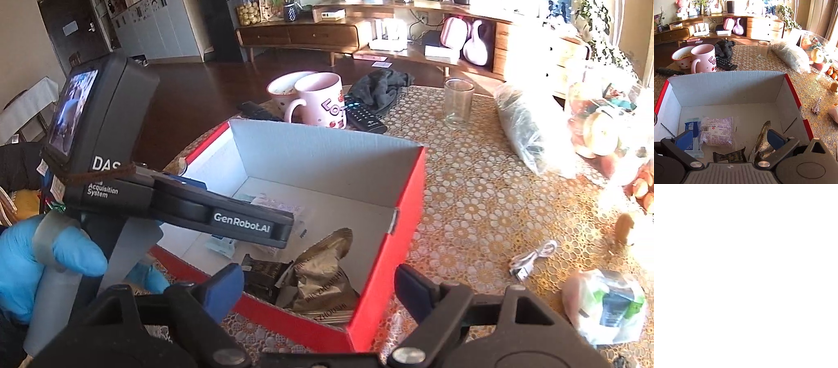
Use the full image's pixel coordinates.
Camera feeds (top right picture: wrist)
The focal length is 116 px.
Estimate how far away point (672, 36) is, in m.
1.48
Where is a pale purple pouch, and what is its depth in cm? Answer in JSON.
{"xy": [719, 131], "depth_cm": 22.8}
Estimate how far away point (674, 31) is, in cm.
141.6
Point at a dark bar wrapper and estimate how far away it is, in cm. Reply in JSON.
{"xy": [729, 155], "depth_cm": 21.0}
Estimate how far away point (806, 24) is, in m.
1.14
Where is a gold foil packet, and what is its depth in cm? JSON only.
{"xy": [762, 143], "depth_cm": 20.3}
